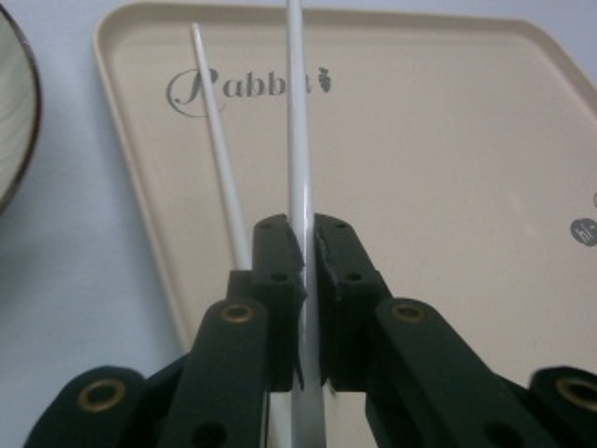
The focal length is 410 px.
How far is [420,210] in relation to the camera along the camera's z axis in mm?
222

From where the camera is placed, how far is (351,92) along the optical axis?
243mm

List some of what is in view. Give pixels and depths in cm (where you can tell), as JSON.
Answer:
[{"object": "white chopstick", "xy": [295, 140]}, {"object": "tray", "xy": [446, 187], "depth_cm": 23.9}]

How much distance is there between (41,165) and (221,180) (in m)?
0.072

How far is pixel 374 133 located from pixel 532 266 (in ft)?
0.378

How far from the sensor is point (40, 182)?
0.147 metres

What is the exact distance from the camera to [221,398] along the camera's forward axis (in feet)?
0.161

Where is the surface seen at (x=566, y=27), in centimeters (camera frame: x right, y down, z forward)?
(26.5, -19.6, 42.7)

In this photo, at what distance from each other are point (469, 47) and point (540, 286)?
0.193 metres

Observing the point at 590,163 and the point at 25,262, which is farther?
the point at 590,163

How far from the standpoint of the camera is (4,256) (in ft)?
0.429

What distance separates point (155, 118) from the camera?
7.09 inches

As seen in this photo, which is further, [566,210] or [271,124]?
[566,210]

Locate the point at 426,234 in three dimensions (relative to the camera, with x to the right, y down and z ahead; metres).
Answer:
(0.065, 0.005, 0.216)

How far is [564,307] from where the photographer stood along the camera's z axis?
23.3cm

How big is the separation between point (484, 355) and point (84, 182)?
0.193 m

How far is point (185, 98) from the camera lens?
19.2 centimetres

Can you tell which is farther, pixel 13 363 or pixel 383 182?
pixel 383 182
